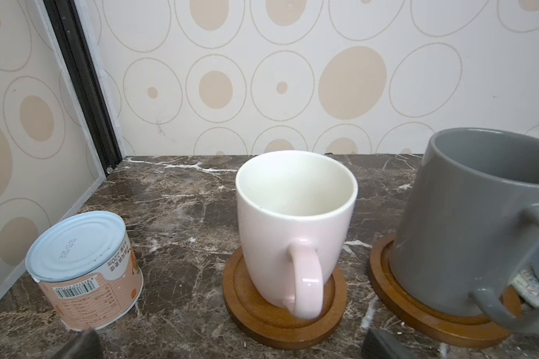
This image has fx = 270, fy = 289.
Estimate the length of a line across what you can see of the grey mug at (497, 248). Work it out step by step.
Physical span ≈ 12.2 cm
Edges: (480, 313), (527, 136)
Apparent span = √((527 - 480)² + (313 - 136)²) = 183 px
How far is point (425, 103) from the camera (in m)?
0.439
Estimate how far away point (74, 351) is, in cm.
7.9
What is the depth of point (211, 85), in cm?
45.1
